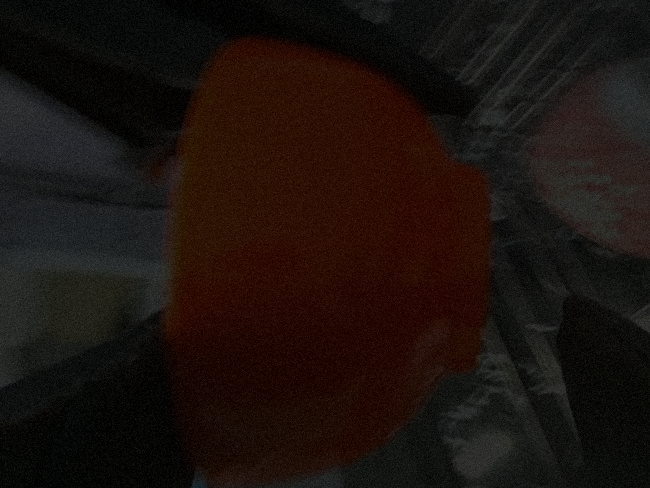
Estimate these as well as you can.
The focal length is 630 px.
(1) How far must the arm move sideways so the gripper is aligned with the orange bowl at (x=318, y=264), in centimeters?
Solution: left: 1.2
